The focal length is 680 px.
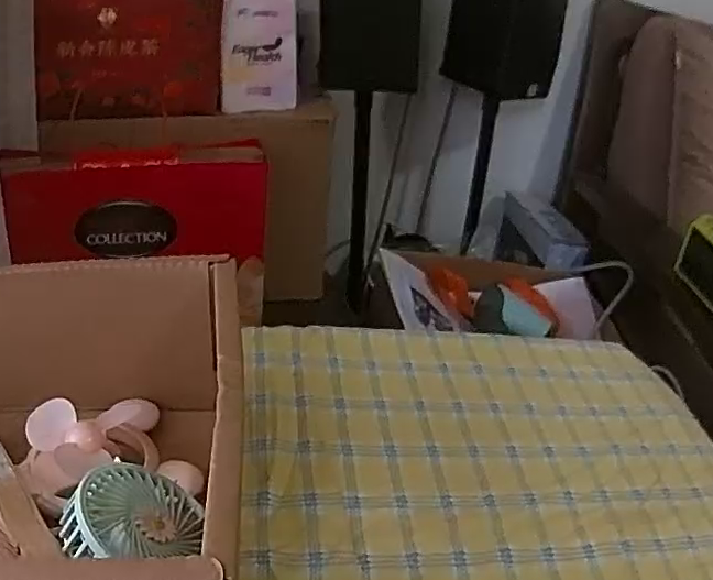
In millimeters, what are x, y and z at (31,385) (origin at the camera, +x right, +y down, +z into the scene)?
(-216, 59, 413)

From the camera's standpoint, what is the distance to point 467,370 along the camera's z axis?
531mm

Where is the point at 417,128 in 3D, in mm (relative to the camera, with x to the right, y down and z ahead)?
(118, -300, 1234)

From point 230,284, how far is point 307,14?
2.685 feet

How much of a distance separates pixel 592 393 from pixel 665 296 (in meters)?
0.385

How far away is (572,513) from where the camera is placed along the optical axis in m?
0.407

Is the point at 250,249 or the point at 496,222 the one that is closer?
the point at 250,249

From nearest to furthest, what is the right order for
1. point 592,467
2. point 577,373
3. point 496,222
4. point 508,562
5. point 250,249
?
point 508,562 < point 592,467 < point 577,373 < point 250,249 < point 496,222

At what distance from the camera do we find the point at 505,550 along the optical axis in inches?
14.64

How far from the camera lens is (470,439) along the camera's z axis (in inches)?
18.03

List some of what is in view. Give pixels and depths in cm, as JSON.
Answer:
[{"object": "pink fan", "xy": [75, 433], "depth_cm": 35.4}, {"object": "yellow checked cloth", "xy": [471, 510], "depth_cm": 39.9}, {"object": "mint green hand fan", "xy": [134, 513], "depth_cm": 29.6}]

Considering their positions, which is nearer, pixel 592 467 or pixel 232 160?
pixel 592 467

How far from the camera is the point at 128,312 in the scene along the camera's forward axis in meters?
0.400

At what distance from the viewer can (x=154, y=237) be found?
749 mm

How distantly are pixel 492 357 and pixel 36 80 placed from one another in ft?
1.956

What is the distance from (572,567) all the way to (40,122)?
731mm

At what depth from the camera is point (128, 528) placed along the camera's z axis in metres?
0.284

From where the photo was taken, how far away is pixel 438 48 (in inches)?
46.02
